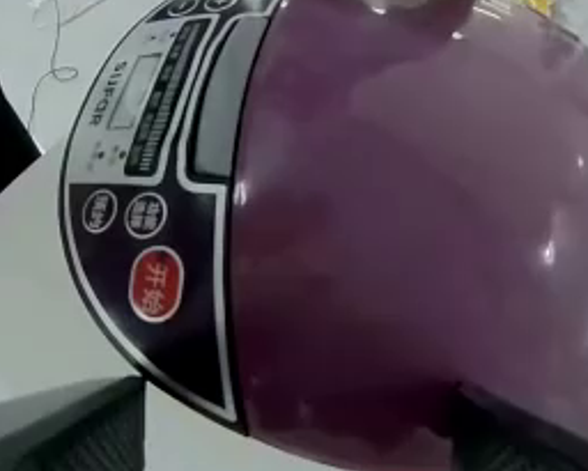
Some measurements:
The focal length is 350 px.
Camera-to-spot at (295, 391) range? 0.107 m
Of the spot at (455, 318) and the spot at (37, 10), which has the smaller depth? the spot at (455, 318)
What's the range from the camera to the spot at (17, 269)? 0.293 m
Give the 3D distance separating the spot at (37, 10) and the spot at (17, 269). 1.707 m
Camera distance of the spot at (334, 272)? 0.095 m
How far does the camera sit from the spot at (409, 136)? 0.101 m
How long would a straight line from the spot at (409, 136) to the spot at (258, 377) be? 0.086 m
